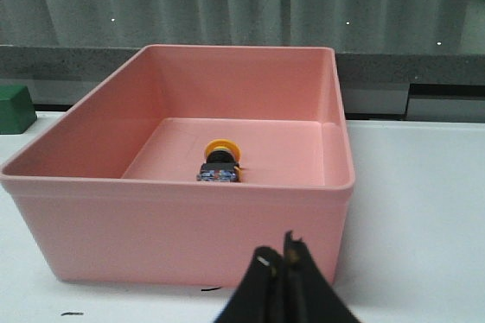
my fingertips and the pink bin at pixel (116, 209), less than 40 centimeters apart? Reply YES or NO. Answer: YES
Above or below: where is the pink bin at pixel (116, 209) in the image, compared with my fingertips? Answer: above
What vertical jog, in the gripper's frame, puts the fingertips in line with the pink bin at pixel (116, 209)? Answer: 5.9 centimeters down
